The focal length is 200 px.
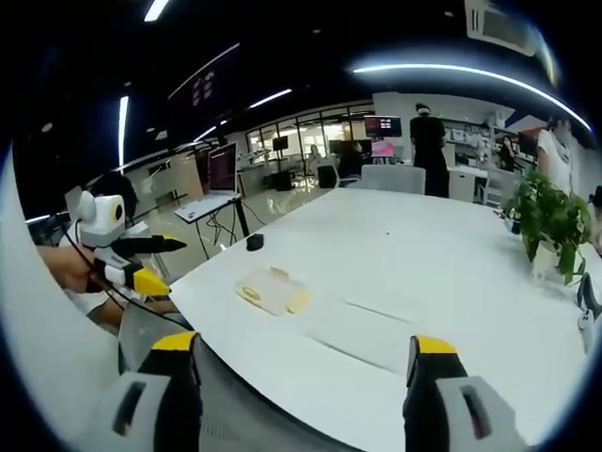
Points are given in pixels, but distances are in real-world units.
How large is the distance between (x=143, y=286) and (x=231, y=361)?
0.699ft

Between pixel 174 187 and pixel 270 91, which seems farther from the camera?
pixel 174 187

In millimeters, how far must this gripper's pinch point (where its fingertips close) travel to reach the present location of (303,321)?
262

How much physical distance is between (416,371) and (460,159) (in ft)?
16.841

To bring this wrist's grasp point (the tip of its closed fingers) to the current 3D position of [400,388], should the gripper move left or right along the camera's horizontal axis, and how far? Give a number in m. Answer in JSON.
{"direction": "right", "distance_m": 0.133}

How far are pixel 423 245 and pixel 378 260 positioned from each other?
178 millimetres

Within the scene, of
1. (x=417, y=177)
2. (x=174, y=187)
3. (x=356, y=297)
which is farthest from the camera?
(x=174, y=187)

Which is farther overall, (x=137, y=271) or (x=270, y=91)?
(x=270, y=91)

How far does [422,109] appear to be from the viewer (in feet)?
5.507

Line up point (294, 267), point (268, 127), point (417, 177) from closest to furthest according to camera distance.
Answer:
point (294, 267)
point (417, 177)
point (268, 127)

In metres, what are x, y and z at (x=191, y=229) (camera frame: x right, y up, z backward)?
(-2.104, 0.211, -3.357)

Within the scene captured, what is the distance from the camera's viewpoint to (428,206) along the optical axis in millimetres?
825

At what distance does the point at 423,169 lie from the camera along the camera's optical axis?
998 millimetres

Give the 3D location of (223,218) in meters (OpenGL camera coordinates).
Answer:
(-1.499, 0.408, -3.562)

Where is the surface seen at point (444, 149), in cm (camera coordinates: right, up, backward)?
(209.0, 133.9, -213.1)

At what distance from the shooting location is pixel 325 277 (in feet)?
1.588

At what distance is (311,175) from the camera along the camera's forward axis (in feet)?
18.176

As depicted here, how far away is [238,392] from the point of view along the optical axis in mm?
248

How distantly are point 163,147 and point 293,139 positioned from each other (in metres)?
4.054

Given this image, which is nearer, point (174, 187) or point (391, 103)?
point (391, 103)

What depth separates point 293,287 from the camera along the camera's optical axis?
18.28 inches

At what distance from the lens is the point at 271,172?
18.307ft

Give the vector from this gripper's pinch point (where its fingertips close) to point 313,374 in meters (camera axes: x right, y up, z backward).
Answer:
(0.007, -0.155, -0.133)

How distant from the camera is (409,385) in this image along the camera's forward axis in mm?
62

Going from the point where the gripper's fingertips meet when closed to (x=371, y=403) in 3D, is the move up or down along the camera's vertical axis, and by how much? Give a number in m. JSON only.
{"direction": "down", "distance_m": 0.175}

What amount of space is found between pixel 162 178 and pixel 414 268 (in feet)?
21.308

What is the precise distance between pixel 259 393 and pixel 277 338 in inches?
4.52
